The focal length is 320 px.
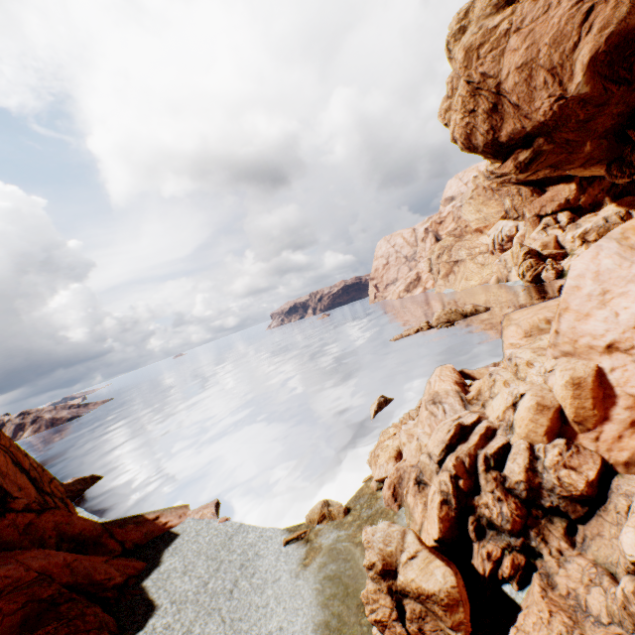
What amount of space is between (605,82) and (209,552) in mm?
45502

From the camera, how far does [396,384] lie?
3500 centimetres

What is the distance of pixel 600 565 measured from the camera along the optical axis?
30.5ft

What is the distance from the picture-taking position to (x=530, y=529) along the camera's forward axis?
10.8 m

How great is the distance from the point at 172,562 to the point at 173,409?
182 ft

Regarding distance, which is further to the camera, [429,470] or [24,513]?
[24,513]

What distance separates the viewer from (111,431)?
6788 cm

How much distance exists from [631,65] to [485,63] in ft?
40.2

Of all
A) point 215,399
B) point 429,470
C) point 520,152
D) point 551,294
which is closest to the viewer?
point 429,470

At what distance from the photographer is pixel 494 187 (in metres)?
78.5

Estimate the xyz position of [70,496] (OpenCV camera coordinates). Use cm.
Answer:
(-2733, 1985, 3519)

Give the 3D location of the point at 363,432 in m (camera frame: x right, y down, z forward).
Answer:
(3.90, 9.69, 26.86)

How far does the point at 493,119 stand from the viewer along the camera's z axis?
34938 mm

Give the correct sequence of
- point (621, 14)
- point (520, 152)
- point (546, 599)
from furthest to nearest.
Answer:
point (520, 152) → point (621, 14) → point (546, 599)

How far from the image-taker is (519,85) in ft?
101

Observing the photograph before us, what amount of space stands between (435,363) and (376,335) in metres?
29.1

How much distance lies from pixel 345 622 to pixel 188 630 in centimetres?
637

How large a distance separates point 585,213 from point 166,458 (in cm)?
8538

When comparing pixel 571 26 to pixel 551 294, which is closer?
pixel 571 26

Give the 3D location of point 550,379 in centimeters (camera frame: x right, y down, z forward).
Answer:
(877, 234, 1196)

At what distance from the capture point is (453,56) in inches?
1738

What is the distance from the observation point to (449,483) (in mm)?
11773
